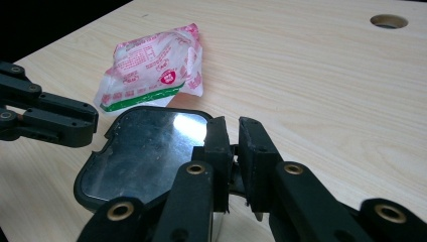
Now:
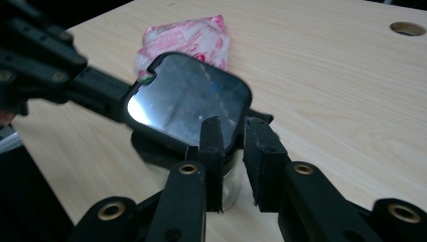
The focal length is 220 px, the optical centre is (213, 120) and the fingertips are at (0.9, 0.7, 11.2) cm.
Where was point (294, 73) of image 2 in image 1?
[275, 79]
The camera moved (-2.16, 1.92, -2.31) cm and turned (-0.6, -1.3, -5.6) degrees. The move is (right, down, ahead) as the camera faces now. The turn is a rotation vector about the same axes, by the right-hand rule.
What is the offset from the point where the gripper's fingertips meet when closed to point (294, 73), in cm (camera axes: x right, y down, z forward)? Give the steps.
Same point in image 1: (275, 79)
Lens distortion: small
With the camera's turn undone = (275, 79) rotated by (0.6, 1.3, 5.6) degrees = (284, 83)
Disparity in x = 284 − 294 = -10 px
Pixels from centre = 284 − 213 = 71 px
Depth = (focal length × move right − pixels from centre × move ahead) ÷ disparity = (220 × (-2.16) − 71 × (-2.31)) ÷ (-10) = (-475.2 − (-164.01)) ÷ (-10) = -311.19 ÷ (-10) = 31.1 cm
Right of the camera ≈ 11.6 cm
Down from the camera ≈ -6.8 cm
Offset = (right, down, depth) − fingertips = (11.6, -6.8, 31.1) − (0.9, 0.7, 11.2) = (10.7, -7.5, 19.9) cm
Is that point where the fingertips would close? no
